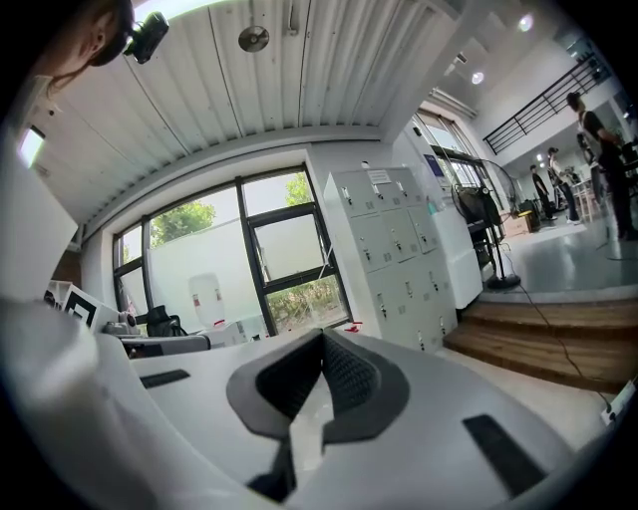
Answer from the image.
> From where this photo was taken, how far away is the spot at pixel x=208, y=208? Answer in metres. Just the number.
1.73
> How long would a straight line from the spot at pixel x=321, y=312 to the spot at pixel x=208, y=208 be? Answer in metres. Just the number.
2.06
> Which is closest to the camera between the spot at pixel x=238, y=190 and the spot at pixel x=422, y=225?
spot at pixel x=422, y=225
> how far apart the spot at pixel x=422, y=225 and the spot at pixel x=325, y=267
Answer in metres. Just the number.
1.14
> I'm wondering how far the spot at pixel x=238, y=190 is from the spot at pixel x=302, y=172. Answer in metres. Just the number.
0.93
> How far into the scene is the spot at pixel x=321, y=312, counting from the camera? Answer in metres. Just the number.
1.80
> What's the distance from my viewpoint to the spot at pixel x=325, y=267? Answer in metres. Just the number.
1.80
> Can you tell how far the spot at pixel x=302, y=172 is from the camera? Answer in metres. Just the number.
2.02
